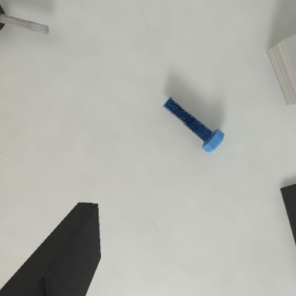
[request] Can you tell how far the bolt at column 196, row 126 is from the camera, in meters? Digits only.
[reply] 0.171
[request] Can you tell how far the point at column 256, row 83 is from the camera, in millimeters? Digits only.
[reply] 175
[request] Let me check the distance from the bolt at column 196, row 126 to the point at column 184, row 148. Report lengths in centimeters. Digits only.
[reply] 2.2
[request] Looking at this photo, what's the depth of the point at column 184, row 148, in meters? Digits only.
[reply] 0.186
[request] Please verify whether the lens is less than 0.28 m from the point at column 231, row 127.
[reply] Yes
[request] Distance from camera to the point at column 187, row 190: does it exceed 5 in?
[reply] Yes
